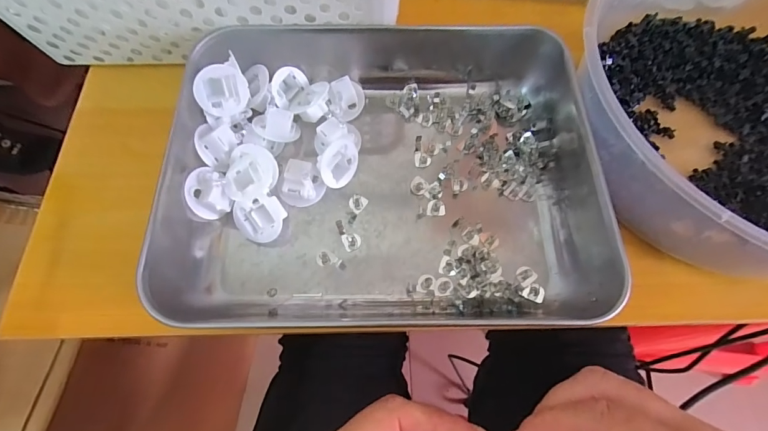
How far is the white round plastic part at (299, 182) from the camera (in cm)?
25.2
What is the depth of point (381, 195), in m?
0.223
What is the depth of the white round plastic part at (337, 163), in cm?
25.5
